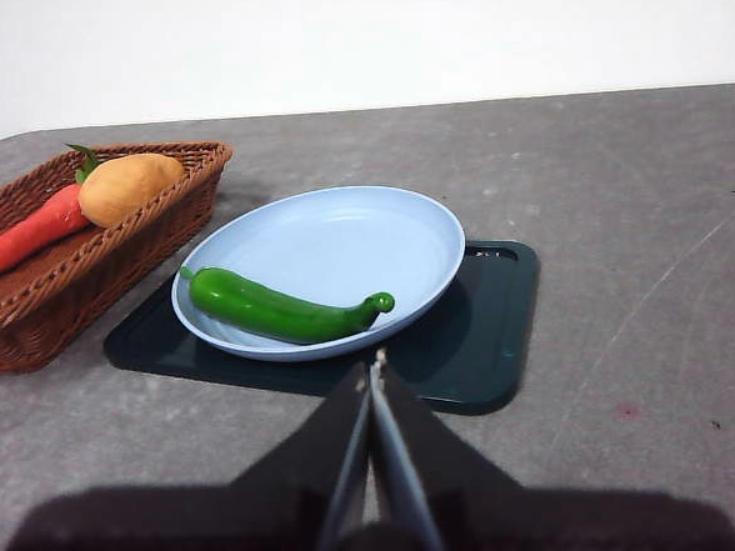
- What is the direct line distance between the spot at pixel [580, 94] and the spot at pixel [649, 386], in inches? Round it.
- Roughly 20 inches.
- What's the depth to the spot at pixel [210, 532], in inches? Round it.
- I'd estimate 2 inches.
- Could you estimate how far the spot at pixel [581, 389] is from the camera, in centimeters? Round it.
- 29 centimeters from the camera.
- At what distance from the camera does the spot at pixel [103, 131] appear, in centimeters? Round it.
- The depth is 84 centimeters.
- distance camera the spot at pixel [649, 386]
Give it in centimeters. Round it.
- It's 28 centimeters away.
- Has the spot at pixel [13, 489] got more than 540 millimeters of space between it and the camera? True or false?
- false
